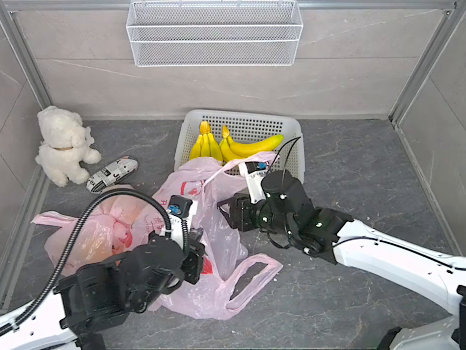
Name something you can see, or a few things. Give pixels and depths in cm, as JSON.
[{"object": "white teddy bear", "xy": [65, 153], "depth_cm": 99.4}]
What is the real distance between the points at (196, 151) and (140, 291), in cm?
59.1
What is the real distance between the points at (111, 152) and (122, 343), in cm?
56.5
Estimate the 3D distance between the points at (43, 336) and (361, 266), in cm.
45.8
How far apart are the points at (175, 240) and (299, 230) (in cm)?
23.2
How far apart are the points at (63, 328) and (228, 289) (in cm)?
34.9
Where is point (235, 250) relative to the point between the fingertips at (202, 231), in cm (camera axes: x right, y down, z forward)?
7.2, 6.2, 8.9
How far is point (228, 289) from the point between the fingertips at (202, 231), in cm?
13.4
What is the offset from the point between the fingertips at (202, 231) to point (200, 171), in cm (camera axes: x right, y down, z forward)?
-0.5, -11.0, 7.6
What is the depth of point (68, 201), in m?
1.033
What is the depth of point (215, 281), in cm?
72.5
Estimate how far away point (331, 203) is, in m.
1.020
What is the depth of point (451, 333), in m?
0.506
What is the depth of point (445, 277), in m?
0.458
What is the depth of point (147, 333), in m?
0.807
